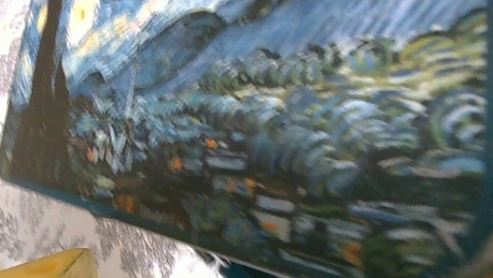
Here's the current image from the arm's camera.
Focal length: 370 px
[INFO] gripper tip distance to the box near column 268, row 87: 5.0 centimetres
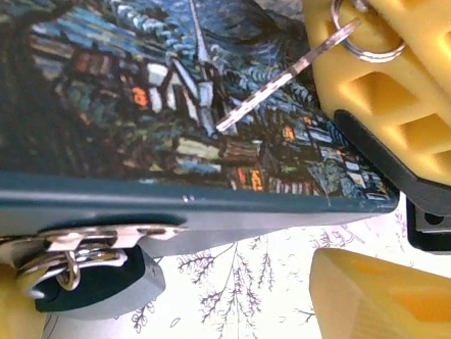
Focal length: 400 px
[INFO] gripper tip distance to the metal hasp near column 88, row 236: 4.3 centimetres
